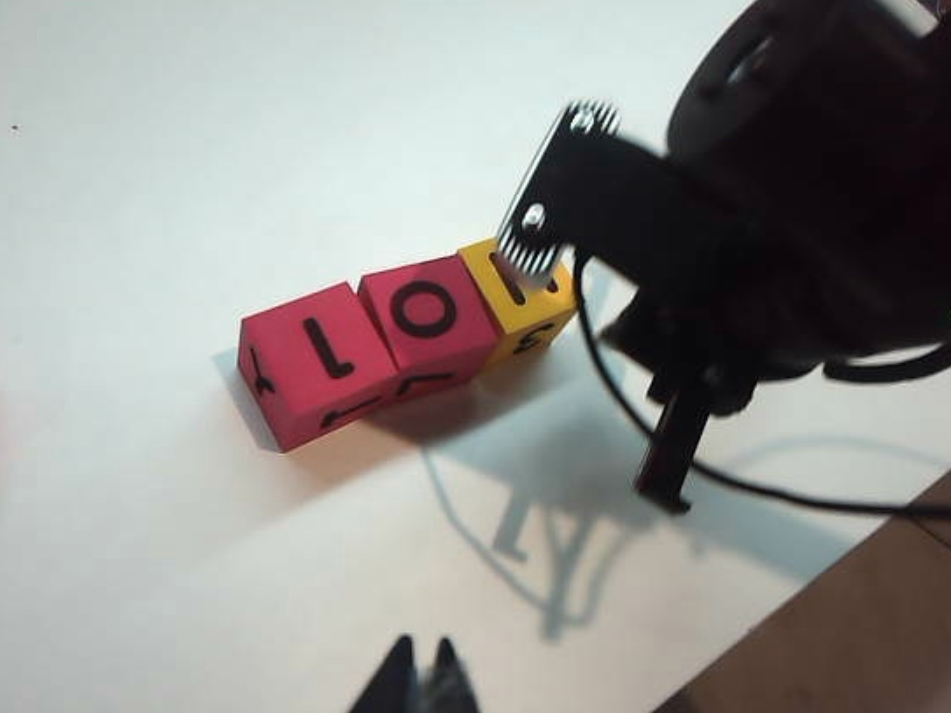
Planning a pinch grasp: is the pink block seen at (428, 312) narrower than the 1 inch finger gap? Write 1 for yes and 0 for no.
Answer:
0
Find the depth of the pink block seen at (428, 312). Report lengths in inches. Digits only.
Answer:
13.6
